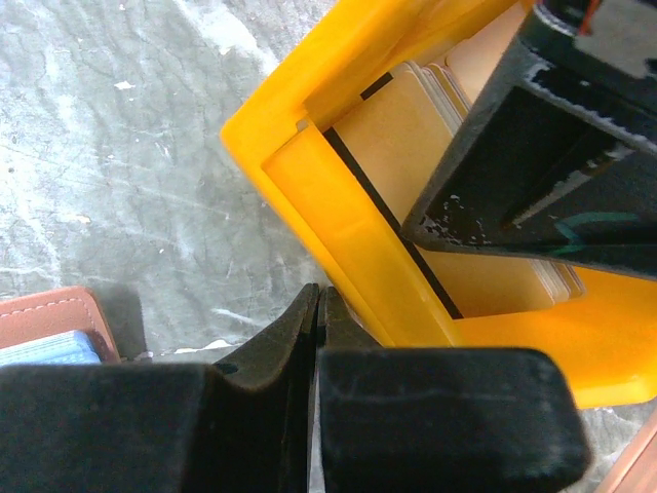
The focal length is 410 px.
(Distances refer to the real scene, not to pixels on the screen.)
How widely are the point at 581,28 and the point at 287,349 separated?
0.245 feet

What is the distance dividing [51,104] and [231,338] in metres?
0.098

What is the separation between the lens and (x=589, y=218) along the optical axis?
88 millimetres

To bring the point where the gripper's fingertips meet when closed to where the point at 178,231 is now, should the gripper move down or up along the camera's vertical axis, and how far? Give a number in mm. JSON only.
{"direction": "up", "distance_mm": 21}

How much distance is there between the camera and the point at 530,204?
94mm

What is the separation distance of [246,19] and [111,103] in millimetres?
56

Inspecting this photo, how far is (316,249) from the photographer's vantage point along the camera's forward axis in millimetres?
121

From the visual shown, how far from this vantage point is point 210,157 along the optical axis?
0.144 metres

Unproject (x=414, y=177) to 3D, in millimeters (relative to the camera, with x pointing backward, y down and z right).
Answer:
(-137, -23, 26)

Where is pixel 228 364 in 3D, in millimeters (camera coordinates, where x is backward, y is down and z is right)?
(-77, 23, -21)

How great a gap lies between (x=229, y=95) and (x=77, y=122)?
51 millimetres

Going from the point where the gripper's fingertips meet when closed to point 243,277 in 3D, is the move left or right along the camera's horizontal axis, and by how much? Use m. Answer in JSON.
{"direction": "left", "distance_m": 0.031}

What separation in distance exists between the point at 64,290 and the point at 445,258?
12.2 cm

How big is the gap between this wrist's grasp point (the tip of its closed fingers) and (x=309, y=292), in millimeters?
15

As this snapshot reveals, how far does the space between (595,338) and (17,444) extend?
13.2 cm

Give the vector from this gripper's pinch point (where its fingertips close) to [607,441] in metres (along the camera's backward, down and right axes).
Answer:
(-0.051, 0.083, 0.139)

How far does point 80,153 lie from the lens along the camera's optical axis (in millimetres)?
132

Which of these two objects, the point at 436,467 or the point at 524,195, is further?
the point at 524,195

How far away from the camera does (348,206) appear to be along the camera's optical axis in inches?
4.42

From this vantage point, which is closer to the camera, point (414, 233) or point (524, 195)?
point (524, 195)

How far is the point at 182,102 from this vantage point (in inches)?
5.53

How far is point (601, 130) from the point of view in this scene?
68 millimetres

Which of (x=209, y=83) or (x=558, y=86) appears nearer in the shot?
(x=558, y=86)

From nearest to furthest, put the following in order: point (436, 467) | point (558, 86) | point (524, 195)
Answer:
point (436, 467)
point (558, 86)
point (524, 195)

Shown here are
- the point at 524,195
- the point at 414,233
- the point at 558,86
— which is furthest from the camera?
the point at 414,233

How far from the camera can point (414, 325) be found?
122 millimetres

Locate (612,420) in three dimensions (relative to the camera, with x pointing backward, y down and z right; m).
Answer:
(-0.202, 0.089, 0.140)
